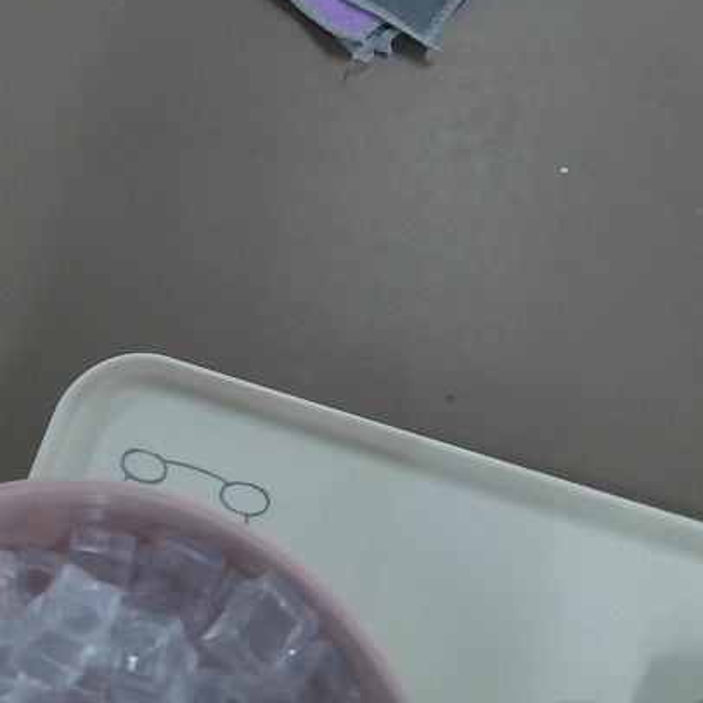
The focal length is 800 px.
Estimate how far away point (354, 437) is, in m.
0.32
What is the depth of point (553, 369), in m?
0.34
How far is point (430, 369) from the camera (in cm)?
33.6
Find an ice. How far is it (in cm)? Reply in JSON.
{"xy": [262, 625], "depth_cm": 22.3}
